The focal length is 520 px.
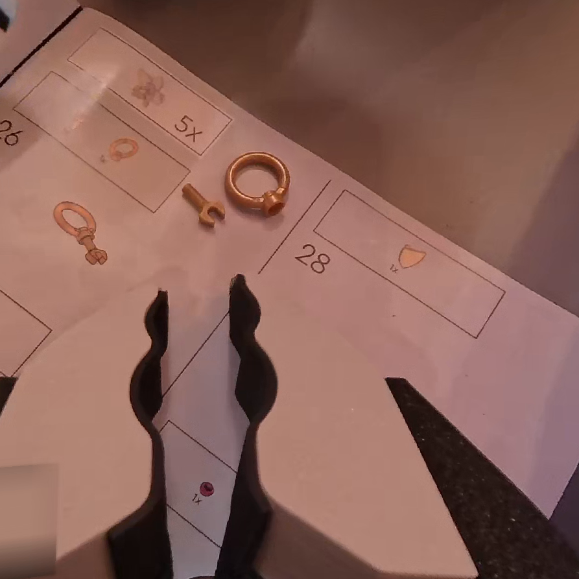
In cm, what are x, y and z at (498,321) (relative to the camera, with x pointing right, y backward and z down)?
(5.7, -15.8, 1.0)

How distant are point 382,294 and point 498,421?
45mm

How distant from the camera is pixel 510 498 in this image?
3.01 inches

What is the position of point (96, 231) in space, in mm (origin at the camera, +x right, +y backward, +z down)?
(-57, -146, -17)

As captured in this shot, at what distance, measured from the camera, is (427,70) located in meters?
0.185

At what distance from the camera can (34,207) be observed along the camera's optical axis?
0.145 m

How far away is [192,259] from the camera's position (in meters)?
0.149

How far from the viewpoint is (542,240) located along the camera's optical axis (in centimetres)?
17.0

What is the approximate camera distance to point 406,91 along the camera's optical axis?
0.181 metres

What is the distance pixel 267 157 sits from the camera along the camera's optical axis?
160 millimetres

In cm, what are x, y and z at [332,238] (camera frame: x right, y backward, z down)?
(1.1, -15.8, -1.4)

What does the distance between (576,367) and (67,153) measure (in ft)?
0.519

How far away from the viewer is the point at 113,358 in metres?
0.093

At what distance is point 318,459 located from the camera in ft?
0.256
